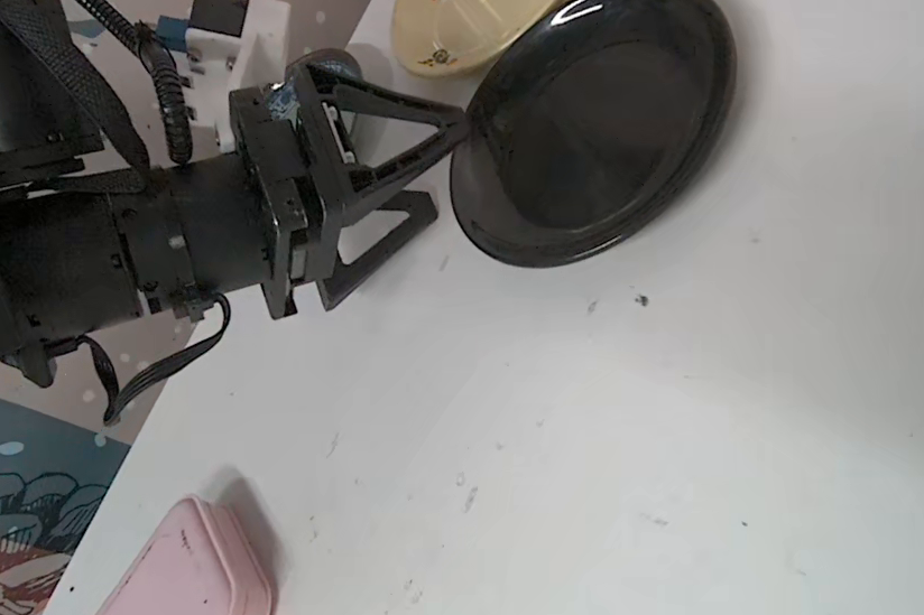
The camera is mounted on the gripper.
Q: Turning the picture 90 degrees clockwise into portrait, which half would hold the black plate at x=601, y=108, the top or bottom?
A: bottom
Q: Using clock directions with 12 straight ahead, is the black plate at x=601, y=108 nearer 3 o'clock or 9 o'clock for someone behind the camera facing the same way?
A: 3 o'clock
